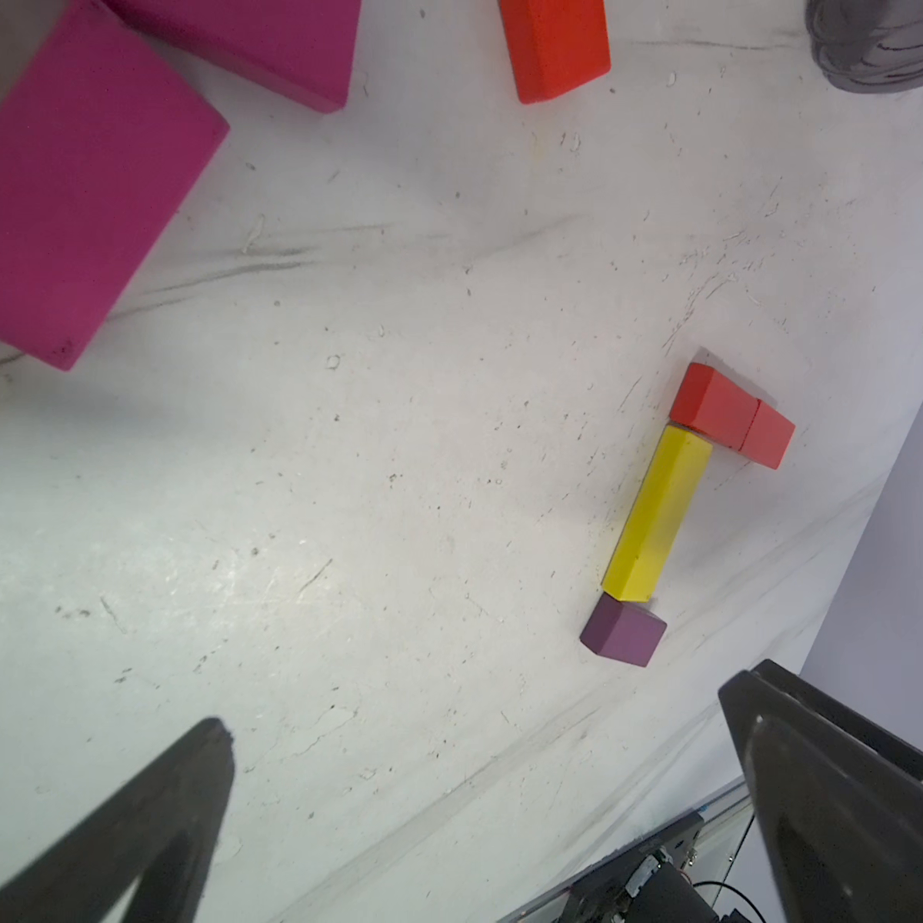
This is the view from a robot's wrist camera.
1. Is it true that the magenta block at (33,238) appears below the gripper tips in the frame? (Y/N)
N
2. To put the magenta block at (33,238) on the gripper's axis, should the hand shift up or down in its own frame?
up
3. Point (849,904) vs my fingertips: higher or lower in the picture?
lower
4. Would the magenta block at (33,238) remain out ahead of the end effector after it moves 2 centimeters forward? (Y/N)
Y
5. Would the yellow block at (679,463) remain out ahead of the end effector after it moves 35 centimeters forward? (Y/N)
N
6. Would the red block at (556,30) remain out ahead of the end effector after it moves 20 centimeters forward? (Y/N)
N
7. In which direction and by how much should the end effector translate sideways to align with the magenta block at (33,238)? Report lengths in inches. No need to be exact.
left by 3 inches
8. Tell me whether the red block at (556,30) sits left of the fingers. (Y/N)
N
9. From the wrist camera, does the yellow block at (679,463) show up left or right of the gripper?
right
